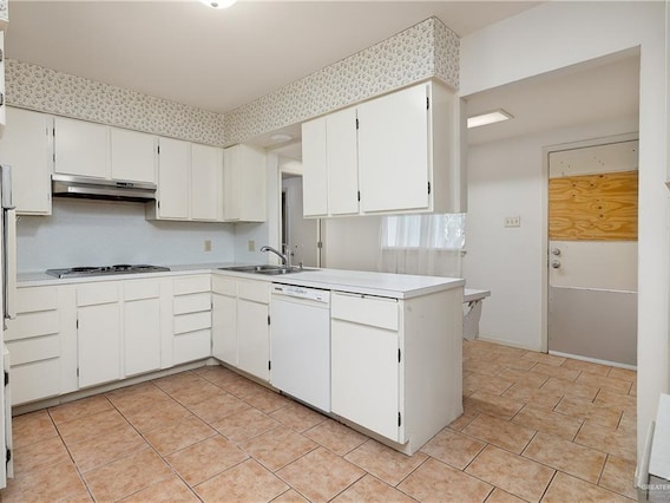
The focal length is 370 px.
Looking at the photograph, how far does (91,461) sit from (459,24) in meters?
3.13

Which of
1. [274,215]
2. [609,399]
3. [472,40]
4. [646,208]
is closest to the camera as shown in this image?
[646,208]

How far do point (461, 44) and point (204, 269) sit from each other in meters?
2.59

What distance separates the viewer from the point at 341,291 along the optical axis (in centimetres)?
216

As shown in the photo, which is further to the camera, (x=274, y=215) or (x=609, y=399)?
(x=274, y=215)

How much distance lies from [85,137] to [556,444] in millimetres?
3837

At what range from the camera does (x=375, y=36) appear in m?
2.33

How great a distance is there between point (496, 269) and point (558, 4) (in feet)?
9.15

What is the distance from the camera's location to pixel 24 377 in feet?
7.79

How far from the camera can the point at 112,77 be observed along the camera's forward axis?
9.44 feet

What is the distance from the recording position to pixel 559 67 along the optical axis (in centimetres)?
196

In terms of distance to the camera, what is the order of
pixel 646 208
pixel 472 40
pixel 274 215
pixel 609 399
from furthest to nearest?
pixel 274 215 > pixel 609 399 > pixel 472 40 > pixel 646 208

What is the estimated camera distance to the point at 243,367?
293cm

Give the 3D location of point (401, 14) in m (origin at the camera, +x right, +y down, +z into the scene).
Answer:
(0.38, -1.34, 2.12)

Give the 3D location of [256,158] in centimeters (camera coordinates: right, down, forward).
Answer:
(-79, -93, 374)

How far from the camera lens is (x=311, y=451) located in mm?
1990

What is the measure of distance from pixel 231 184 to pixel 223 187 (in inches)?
5.5

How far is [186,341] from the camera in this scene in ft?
10.3

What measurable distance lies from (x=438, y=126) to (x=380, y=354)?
4.51 ft

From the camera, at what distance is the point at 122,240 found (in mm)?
3366

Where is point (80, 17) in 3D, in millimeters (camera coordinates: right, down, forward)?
(-1428, -1315, 2086)

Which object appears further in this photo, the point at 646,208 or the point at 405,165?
the point at 405,165

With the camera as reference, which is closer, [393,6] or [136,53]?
[393,6]
